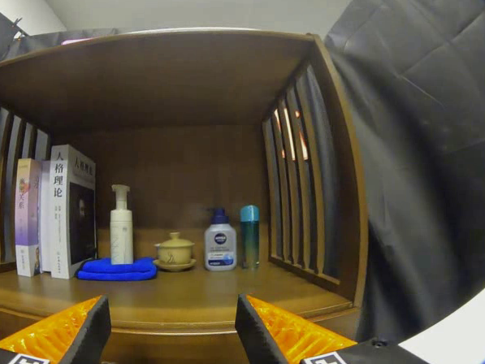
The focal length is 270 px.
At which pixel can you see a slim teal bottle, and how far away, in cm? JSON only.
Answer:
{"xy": [250, 238], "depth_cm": 50.2}

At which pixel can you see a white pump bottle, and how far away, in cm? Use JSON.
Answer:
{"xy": [122, 226], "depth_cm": 44.9}

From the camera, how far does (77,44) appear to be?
0.848 feet

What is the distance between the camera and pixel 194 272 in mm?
465

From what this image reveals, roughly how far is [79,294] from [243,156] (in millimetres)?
480

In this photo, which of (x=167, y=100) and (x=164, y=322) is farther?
(x=167, y=100)

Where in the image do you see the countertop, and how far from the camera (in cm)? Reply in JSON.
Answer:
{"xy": [178, 297], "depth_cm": 31.0}

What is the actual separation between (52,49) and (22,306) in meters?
0.39

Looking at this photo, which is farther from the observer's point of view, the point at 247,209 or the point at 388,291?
the point at 388,291

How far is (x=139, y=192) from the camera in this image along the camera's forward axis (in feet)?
1.86

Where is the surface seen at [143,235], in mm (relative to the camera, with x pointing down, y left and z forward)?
(137, 215, 552)

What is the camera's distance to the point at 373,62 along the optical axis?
3.686ft

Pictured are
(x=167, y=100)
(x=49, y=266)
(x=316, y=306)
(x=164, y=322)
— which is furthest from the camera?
(x=167, y=100)

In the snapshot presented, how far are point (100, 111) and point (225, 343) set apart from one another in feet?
1.68

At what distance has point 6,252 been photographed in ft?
1.04

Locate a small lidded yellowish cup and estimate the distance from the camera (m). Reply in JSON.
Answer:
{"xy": [176, 250], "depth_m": 0.468}

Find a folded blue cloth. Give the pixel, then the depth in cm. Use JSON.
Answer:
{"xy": [118, 268], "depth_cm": 38.2}

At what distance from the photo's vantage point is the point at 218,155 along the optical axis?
0.62 metres

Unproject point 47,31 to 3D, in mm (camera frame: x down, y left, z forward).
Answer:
(-1818, 1781, 1698)

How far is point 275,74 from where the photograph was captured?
412 millimetres

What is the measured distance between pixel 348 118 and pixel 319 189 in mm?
125

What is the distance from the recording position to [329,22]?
7.971 ft
